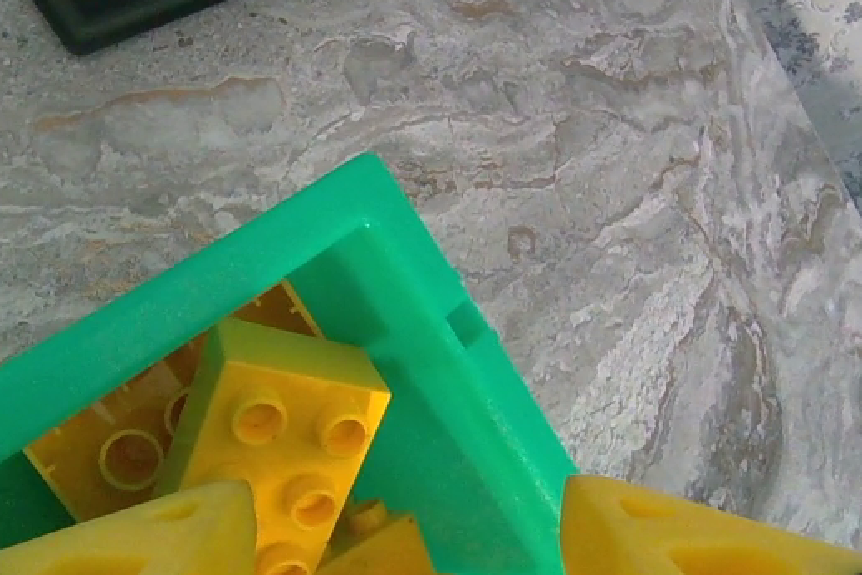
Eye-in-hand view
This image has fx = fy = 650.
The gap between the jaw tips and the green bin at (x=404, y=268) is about 1.6 inches.
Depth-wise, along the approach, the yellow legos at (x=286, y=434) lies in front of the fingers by 0.9 inches.
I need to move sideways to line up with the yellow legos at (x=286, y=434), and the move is 0.8 inches left.
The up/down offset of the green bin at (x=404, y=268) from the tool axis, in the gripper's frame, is 0.9 inches up.
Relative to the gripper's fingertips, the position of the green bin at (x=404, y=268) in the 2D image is higher.
